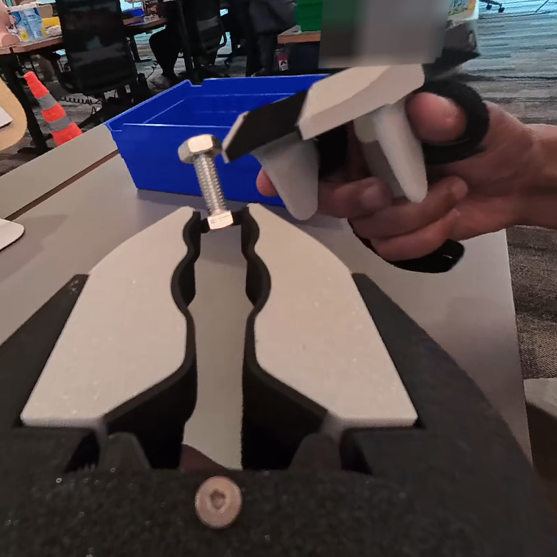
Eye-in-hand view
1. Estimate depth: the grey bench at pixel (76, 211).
485 mm
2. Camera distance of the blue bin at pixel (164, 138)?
431 mm
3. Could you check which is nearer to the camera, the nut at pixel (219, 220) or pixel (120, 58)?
the nut at pixel (219, 220)
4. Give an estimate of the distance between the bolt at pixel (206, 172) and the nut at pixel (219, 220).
18 mm
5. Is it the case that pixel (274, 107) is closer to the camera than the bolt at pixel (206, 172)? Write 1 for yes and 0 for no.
0
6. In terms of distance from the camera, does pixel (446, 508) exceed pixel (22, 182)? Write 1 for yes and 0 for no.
0
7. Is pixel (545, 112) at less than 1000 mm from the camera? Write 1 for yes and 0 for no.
0
